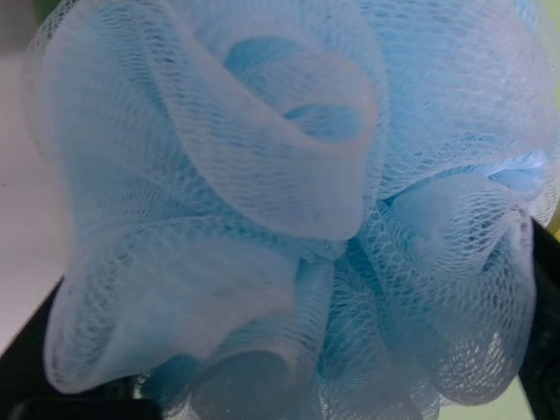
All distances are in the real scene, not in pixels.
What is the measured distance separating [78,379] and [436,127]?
73 millimetres

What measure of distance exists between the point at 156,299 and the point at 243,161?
2.5 cm

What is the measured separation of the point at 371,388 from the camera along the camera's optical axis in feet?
0.27

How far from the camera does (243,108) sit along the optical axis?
0.234ft

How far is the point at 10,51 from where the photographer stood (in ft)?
0.51

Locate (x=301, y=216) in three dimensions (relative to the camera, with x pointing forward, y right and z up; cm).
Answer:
(7.4, 0.4, -0.1)

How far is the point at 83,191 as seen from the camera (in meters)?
0.08

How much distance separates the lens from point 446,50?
7.8 cm

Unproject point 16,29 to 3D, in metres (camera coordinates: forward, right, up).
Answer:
(0.154, -0.093, 0.064)

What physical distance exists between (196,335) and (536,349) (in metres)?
0.06

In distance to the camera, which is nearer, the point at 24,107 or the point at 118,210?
the point at 118,210

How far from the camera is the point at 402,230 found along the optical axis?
0.08m

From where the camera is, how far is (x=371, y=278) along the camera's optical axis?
3.37 inches

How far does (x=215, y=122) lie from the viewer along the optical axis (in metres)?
0.07

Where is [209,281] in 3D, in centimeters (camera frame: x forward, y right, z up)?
(7.0, -1.1, -1.1)

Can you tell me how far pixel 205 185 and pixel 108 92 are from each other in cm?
2.2

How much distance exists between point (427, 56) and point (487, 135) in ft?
0.06

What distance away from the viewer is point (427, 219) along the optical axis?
0.08 meters

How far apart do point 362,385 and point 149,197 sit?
0.05 m

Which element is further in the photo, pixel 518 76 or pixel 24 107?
pixel 24 107
